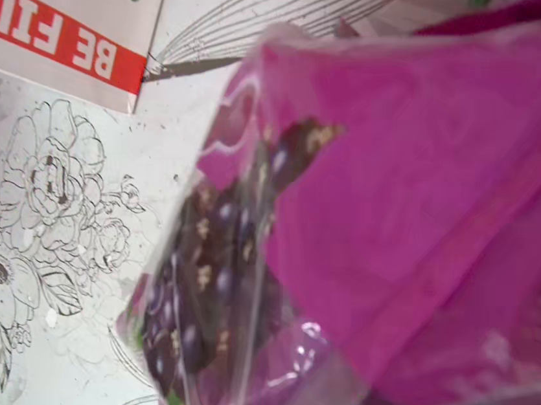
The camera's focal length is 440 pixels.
distance from camera to the spot at pixel x=76, y=188 in millimeters? Roughly is fine. Leave out the unit. 270
How far is the spot at pixel x=52, y=135 from where the picture was taken in millimeters? Roughly is fine. Leave out the unit. 284
At what distance from the camera does the spot at pixel x=146, y=176 appear in millimeters? Roughly is fine. Leave out the unit. 246
The spot at pixel x=5, y=323 or the spot at pixel x=162, y=68: which one is nearer the camera? spot at pixel x=162, y=68
Where along the depth axis is the spot at pixel x=61, y=388, counting from the camera in millimeters? Roughly is fine. Leave out the unit. 262
how far away is the spot at pixel x=61, y=388 from the spot at pixel x=76, y=188
(in millimeters) Roughly is fine. Leave out the unit. 123
Distance of the spot at pixel x=186, y=168 from the lens in millimeters? Roughly is fine. Leave out the unit. 235
